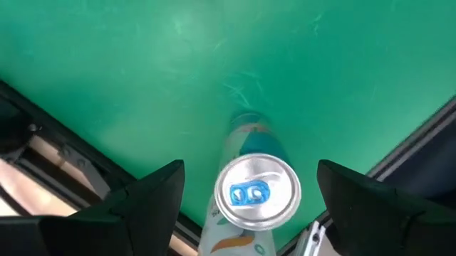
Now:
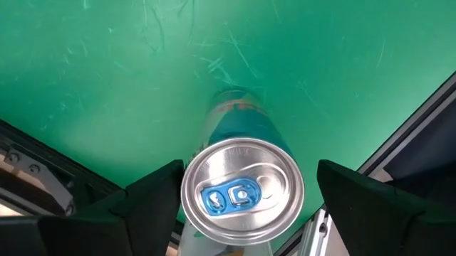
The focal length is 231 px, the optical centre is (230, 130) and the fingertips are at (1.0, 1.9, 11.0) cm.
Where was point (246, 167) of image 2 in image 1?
[261, 174]
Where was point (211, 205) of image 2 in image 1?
[234, 198]
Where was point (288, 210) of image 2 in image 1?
[288, 207]
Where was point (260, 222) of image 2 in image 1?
[267, 215]
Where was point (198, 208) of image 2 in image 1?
[223, 200]
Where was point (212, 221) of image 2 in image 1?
[233, 210]
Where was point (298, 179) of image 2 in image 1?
[296, 185]
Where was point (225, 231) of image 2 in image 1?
[239, 218]
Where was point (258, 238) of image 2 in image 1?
[266, 225]
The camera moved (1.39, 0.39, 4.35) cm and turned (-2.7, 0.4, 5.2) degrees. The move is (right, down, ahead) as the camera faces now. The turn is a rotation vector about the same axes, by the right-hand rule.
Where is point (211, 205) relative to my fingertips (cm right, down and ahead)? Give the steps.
Match in image 1: (234, 198)
Lens distortion: small
With the camera's turn undone = (234, 198) rotated by (2.7, -0.4, -5.2) degrees = (238, 186)
Shift in x = 238 − 211 = 27 px
Pixels from centre = 238 − 230 = 8 px
Depth = (focal length × move right − pixels from centre × move ahead) ÷ shift = (231 × 1.39 − 8 × 4.35) ÷ 27 = (321.09 − 34.8) ÷ 27 = 286.29 ÷ 27 = 10.6 cm
Right of the camera = (x − centre x) × depth ÷ focal length = (211 − 230) × 10.6 ÷ 231 = -0.9 cm
Down from the camera = (y − centre y) × depth ÷ focal length = (205 − 130) × 10.6 ÷ 231 = 3.4 cm
Offset = (right, down, depth) − fingertips = (-0.9, 3.4, 10.6) − (1.0, 1.9, 11.0) = (-1.9, 1.5, -0.4) cm
Would closing now pinch that exact spot? maybe
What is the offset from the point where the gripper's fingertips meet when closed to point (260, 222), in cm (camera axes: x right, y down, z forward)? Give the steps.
Match in image 1: (267, 215)
Lens distortion: small
With the camera's turn undone = (267, 215) rotated by (2.7, -0.4, -5.2) degrees = (272, 199)
Shift in y = 199 − 222 = -23 px
Pixels from centre = 199 − 130 = 69 px
Depth = (focal length × move down − pixels from centre × move ahead) ÷ shift = (231 × 0.39 − 69 × 4.35) ÷ (-23) = (90.09 − 300.15) ÷ (-23) = -210.06 ÷ (-23) = 9.1 cm
Right of the camera = (x − centre x) × depth ÷ focal length = (260 − 230) × 9.1 ÷ 231 = 1.2 cm
Down from the camera = (y − centre y) × depth ÷ focal length = (222 − 130) × 9.1 ÷ 231 = 3.6 cm
Offset = (right, down, depth) − fingertips = (1.2, 3.6, 9.1) − (1.0, 1.9, 11.0) = (0.2, 1.7, -1.9) cm
Would closing now pinch that exact spot? maybe
